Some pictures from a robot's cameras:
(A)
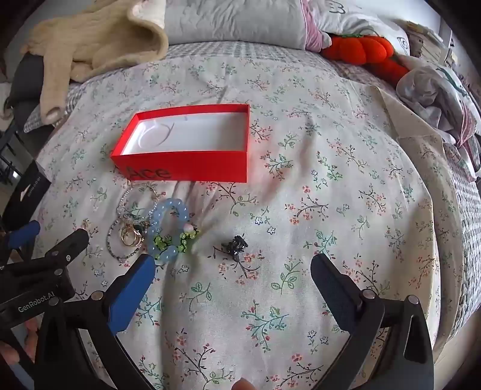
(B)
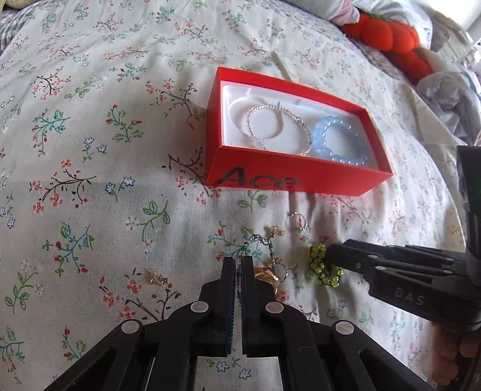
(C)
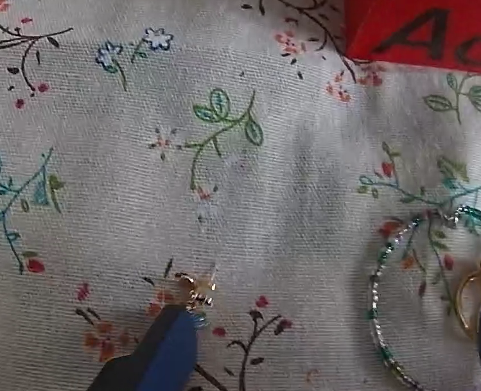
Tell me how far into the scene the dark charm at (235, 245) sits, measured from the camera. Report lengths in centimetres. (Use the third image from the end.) 17.6 cm
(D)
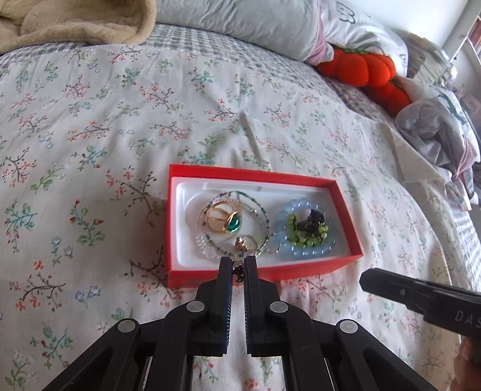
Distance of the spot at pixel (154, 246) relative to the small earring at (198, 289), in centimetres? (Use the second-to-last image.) 1.7 cm
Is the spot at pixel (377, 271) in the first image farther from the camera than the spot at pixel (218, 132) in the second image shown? yes
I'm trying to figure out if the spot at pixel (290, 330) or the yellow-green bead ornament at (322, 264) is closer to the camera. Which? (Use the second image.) the spot at pixel (290, 330)
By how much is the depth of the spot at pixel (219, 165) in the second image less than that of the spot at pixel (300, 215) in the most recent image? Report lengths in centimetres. 5.2 cm
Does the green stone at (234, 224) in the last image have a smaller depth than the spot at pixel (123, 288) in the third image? no
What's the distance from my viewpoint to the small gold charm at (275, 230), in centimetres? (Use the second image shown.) 18.6 cm
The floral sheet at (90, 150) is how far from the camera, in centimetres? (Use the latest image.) 20.7 cm
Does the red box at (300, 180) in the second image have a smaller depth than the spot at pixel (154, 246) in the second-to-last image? no
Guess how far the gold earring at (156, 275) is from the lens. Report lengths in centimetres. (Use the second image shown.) 14.1 cm
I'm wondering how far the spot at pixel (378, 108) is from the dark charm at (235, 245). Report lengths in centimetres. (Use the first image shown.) 48.7 cm
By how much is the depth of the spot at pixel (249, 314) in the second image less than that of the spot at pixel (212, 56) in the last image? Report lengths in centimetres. 29.0 cm
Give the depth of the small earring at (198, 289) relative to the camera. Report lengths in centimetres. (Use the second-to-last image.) 12.6 cm
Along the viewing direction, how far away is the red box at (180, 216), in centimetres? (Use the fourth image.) 17.6 cm
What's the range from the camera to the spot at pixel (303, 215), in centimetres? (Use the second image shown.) 20.6 cm
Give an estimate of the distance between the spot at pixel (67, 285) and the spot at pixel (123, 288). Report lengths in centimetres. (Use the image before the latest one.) 1.6 cm
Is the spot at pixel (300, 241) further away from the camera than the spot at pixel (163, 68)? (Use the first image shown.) no
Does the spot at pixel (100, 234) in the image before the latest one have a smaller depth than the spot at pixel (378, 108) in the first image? yes
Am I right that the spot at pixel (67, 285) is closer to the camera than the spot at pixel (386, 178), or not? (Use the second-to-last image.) yes
